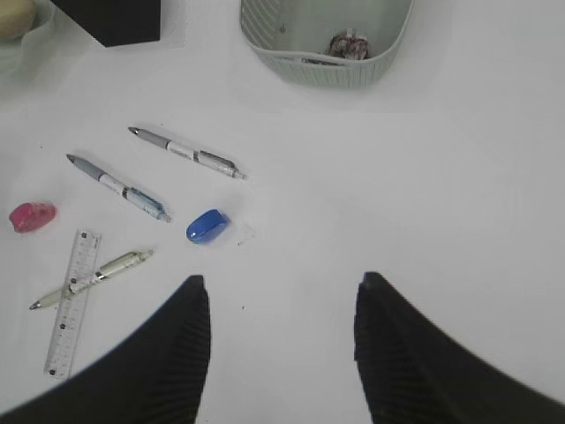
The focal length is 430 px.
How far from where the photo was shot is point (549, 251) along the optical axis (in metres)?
0.398

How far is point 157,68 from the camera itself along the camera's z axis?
0.510m

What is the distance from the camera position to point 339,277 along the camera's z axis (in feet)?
1.408

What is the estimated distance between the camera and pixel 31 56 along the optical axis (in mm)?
546

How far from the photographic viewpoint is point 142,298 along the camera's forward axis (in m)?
0.463

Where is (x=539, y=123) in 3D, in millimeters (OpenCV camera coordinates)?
(245, -69, 419)

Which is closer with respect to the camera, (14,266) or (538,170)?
(538,170)

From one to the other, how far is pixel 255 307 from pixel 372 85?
0.260m

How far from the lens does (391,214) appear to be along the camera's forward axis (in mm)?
430

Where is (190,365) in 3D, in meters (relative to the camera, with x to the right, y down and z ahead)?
(-0.021, 0.038, 0.097)

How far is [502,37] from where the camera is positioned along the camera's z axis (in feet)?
1.442

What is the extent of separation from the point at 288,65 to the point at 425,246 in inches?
8.50

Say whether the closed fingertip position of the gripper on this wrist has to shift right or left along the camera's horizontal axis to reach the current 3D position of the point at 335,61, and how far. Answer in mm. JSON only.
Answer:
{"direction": "right", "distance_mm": 45}

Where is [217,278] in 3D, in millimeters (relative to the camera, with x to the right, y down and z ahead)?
(-70, 87, 452)

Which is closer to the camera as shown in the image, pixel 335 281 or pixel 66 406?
pixel 66 406

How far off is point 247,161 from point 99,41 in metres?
0.245

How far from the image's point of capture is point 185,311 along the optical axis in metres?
0.095

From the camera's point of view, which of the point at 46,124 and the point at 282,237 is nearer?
the point at 282,237

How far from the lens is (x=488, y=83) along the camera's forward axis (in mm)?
434

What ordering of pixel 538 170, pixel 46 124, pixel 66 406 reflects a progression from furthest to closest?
pixel 46 124, pixel 538 170, pixel 66 406

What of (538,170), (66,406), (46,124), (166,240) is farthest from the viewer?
(46,124)

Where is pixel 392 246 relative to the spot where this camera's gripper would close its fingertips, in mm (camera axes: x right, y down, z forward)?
(107, 25, 304)

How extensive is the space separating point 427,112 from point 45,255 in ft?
1.459

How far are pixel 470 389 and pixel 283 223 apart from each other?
0.383m

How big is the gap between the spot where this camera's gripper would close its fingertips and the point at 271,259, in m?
0.327

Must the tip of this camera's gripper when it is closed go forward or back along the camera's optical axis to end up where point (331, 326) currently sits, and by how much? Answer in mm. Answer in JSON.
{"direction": "forward", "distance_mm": 302}

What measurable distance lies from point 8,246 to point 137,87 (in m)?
0.235
